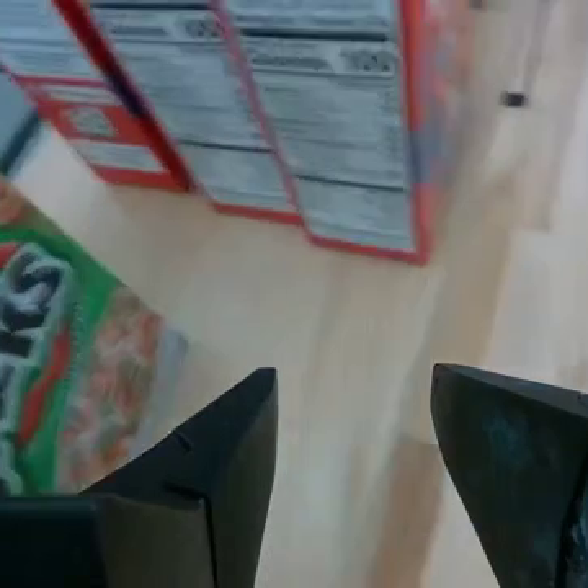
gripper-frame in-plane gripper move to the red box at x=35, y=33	3.5 in to the left / 3.0 in up
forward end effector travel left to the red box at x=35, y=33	2.8 in
